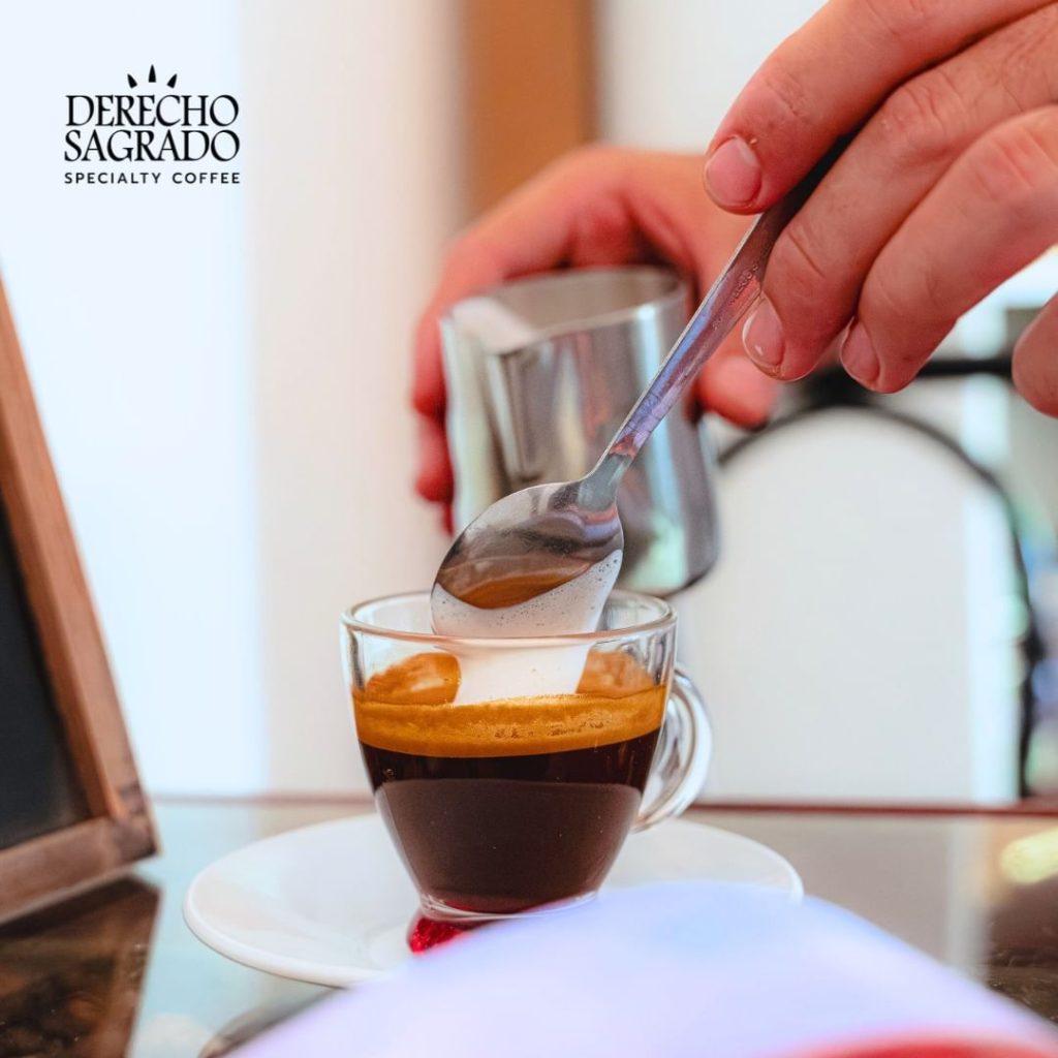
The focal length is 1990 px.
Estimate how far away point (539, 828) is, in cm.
37.8
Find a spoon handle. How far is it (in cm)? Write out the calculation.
Position in the image: (703, 331)
Endpoints: (598, 486), (830, 156)
Span in pixels = √((830 − 598)² + (486 − 156)²) = 403 px
Real span ≈ 7.6 cm
Depth = focal length × real span ÷ span in pixels = 1990 × 7.6 ÷ 403 = 37.5 cm
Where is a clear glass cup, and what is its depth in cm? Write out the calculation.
Position in the image: (520, 750)
Endpoints: (367, 769), (707, 724)
Span in pixels = √((707 − 367)² + (769 − 724)²) = 343 px
Real span ≈ 6.5 cm
Depth = focal length × real span ÷ span in pixels = 1990 × 6.5 ÷ 343 = 37.7 cm
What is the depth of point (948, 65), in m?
0.36
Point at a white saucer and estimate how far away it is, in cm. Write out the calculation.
Position in the image: (375, 899)
Endpoints: (184, 916), (777, 852)
Span in pixels = √((777 − 184)² + (916 − 852)²) = 596 px
Real span ≈ 11.9 cm
Depth = focal length × real span ÷ span in pixels = 1990 × 11.9 ÷ 596 = 39.7 cm
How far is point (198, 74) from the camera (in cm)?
69.5
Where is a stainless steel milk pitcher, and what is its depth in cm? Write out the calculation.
Position in the image: (578, 403)
Endpoints: (495, 289), (702, 574)
Span in pixels = √((702 − 495)² + (574 − 289)²) = 352 px
Real span ≈ 8.8 cm
Depth = focal length × real span ÷ span in pixels = 1990 × 8.8 ÷ 352 = 49.8 cm
